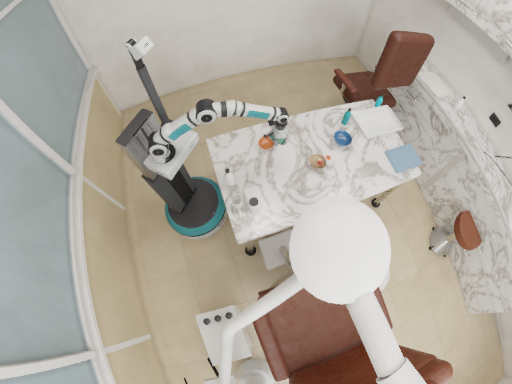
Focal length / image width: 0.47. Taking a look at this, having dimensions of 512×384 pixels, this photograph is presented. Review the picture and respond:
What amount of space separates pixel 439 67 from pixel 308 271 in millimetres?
3018

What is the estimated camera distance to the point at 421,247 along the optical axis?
7.169ft

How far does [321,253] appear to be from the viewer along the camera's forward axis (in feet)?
2.00

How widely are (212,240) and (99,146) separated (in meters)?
1.57

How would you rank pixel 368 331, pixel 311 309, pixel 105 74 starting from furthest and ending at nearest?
1. pixel 105 74
2. pixel 311 309
3. pixel 368 331

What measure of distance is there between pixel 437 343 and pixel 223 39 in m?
4.47

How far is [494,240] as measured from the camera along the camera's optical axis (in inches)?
55.08

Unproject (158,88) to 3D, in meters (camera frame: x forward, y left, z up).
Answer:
(2.959, 1.372, 1.456)

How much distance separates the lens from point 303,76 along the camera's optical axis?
3.19 m

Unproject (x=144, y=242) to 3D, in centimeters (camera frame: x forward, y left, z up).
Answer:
(226.7, 116.0, -52.5)

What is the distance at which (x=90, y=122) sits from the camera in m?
2.00

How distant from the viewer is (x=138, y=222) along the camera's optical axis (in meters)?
2.35

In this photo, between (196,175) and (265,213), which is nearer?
(265,213)

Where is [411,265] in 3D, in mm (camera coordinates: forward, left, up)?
(2115, -1674, -791)

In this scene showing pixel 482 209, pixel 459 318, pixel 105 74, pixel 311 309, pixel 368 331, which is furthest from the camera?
pixel 105 74

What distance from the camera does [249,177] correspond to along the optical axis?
1.67 metres

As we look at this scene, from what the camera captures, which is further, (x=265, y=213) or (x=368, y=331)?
(x=265, y=213)

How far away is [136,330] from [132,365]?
0.37 m

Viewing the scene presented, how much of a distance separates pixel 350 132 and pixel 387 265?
57.58 inches

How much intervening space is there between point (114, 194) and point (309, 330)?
7.357ft

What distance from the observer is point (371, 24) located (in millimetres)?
2735

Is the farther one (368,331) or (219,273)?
(219,273)

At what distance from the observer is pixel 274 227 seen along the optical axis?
5.013ft
